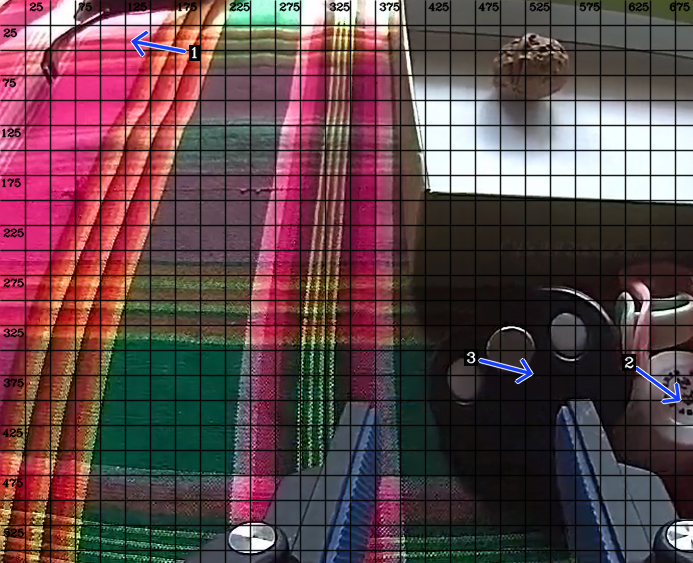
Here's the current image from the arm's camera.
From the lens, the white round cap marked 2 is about 12.6 centimeters away.
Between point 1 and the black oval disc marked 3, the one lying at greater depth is point 1.
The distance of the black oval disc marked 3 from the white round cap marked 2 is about 3.6 centimeters.
